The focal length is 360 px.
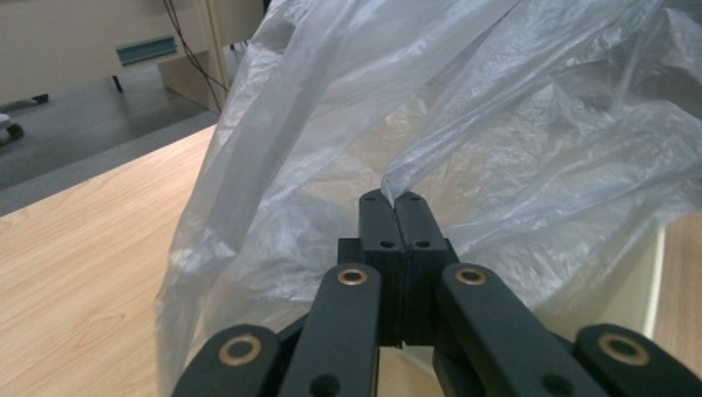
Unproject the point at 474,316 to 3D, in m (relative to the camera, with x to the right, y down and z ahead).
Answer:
(0.021, 0.020, 0.060)

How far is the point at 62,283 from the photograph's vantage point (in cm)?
27.7

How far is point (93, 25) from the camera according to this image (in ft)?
3.774

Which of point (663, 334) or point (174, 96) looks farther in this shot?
point (174, 96)

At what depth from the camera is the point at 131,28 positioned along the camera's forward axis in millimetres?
1231

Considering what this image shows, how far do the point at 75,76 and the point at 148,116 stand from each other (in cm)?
47.8

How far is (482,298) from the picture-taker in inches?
2.56

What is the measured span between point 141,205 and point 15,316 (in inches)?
4.97

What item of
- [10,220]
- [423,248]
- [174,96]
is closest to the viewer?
[423,248]

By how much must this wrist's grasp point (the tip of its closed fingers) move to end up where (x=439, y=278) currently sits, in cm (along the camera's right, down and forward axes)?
(0.9, 0.9, -3.8)

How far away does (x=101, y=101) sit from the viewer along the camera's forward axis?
1752mm

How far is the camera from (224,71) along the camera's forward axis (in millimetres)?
1548

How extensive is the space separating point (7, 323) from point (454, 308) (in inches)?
12.87

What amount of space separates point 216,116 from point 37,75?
0.664 m

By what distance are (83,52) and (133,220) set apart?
3.888ft

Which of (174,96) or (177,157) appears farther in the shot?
(174,96)

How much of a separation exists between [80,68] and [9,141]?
0.603 meters

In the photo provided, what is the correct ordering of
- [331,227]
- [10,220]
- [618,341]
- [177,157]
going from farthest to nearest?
[177,157], [10,220], [331,227], [618,341]

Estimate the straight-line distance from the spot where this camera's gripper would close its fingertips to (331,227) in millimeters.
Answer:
41

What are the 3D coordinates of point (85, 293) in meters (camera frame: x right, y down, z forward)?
(-0.204, 0.072, 0.272)

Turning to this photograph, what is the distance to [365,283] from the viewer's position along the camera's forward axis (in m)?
0.070

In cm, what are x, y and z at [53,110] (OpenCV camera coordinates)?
(-140.3, -41.7, 167.3)

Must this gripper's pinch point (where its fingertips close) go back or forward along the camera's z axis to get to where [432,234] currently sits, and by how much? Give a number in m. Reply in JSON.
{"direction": "back", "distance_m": 0.028}

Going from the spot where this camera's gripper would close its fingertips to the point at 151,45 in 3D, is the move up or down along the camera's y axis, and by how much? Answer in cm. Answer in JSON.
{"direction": "up", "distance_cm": 56.9}

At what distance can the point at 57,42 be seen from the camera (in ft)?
3.625

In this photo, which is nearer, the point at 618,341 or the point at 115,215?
the point at 618,341

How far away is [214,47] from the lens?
57.52 inches
